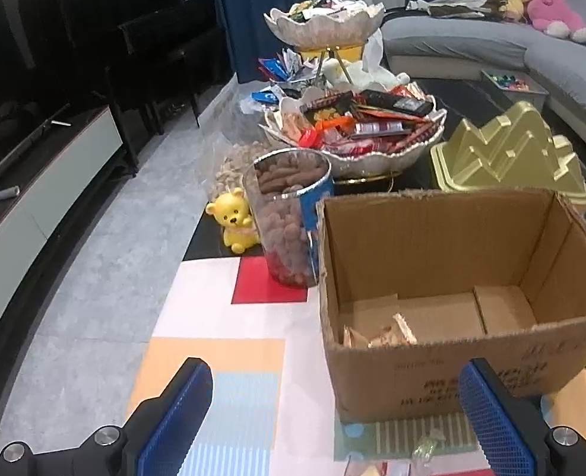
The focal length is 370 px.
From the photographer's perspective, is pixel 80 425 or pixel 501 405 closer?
pixel 501 405

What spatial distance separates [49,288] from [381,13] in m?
1.396

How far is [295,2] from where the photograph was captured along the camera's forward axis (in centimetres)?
210.0

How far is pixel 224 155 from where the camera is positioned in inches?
20.41

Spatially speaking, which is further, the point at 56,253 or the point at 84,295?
the point at 56,253

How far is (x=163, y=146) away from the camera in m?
1.908

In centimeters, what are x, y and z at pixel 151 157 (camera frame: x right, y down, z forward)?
(-77.0, -43.8, 183.7)

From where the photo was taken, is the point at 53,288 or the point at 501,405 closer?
the point at 501,405

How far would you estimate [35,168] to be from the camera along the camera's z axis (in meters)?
1.113

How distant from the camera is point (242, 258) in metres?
0.502

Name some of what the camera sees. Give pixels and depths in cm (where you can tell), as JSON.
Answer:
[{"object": "open cardboard box", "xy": [459, 372]}, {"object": "yellow bear", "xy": [236, 221], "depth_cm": 48.1}]

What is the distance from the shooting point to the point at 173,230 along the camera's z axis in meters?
1.292

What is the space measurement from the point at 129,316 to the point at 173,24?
62.02 inches

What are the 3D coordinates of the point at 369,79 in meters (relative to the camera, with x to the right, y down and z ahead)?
(0.158, -0.349, 0.731)

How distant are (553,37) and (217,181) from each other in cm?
212.7

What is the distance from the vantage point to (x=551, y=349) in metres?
0.201

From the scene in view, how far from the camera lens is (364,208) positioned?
0.311 m

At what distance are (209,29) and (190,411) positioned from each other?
258.1 cm
